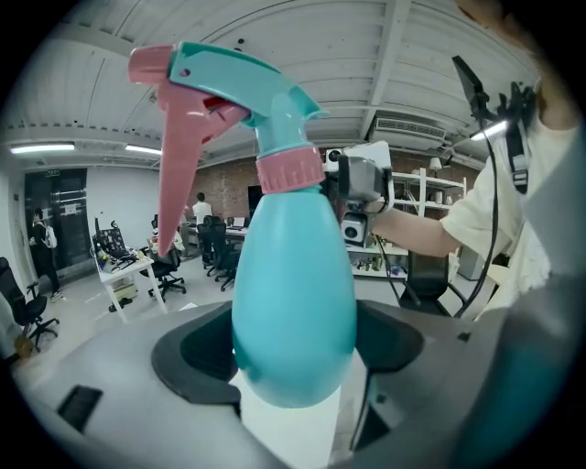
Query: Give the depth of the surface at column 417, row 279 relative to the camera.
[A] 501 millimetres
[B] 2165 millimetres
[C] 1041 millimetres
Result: [C]
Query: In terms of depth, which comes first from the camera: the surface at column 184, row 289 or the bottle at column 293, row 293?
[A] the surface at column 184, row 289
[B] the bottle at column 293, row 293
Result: [B]
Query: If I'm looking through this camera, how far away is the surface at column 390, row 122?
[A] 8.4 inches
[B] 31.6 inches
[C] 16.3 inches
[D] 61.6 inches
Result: [D]
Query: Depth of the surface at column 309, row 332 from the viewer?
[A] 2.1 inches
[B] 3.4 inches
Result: [A]
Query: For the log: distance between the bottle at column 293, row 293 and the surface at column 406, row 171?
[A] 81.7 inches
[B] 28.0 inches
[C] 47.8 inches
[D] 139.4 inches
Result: [D]
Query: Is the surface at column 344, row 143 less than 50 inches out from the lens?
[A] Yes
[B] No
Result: [B]
